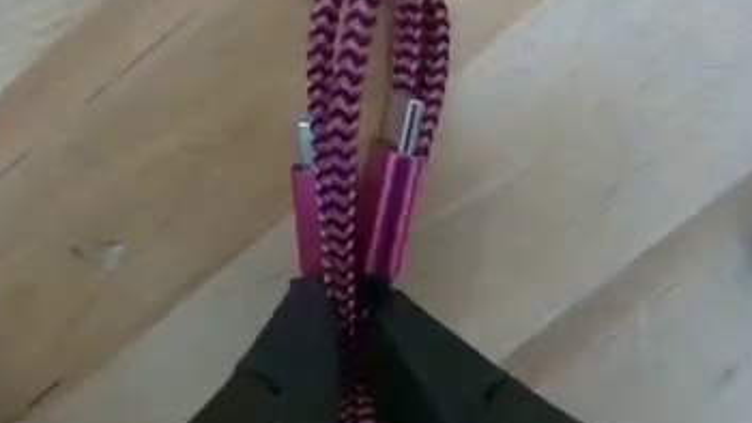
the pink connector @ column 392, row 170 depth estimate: 4.1 inches
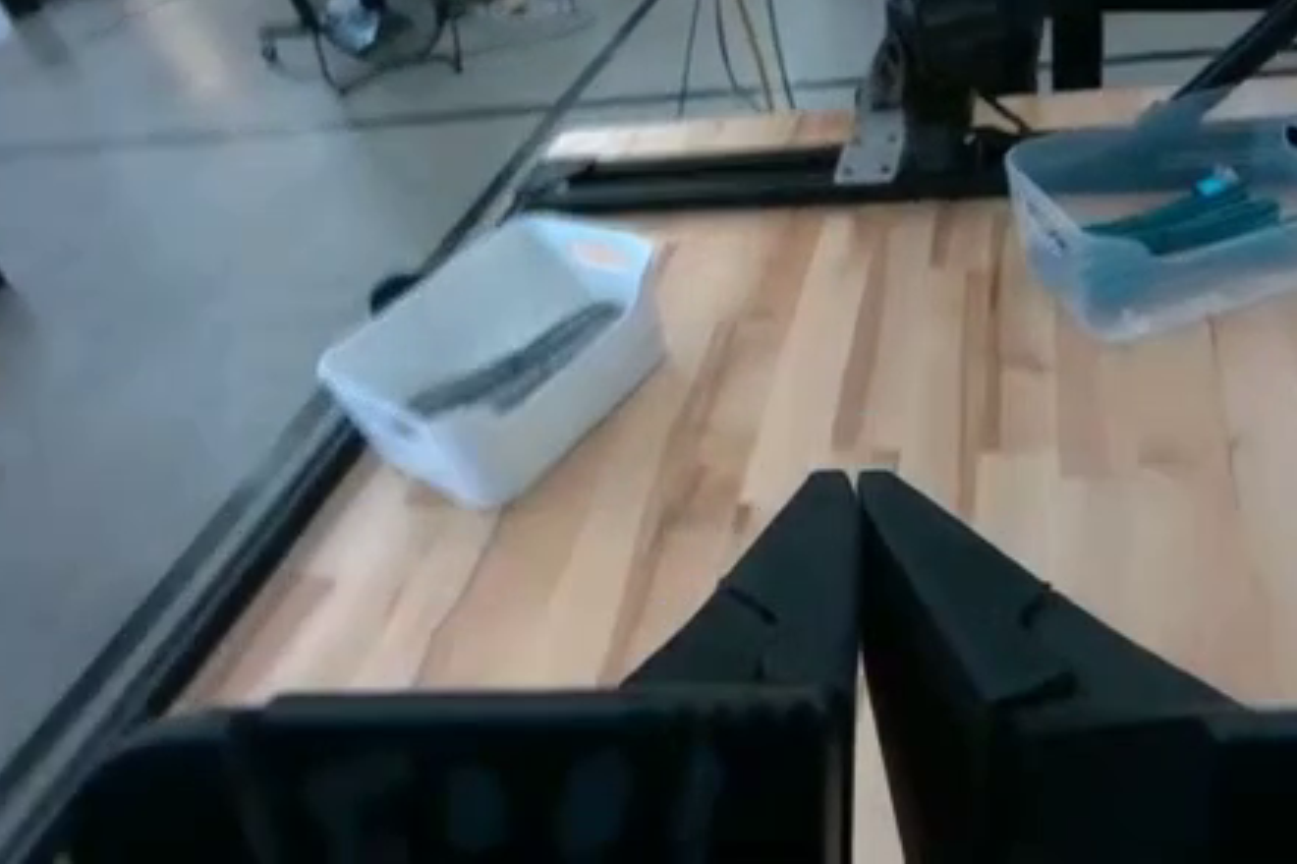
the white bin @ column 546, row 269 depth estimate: 27.9 inches
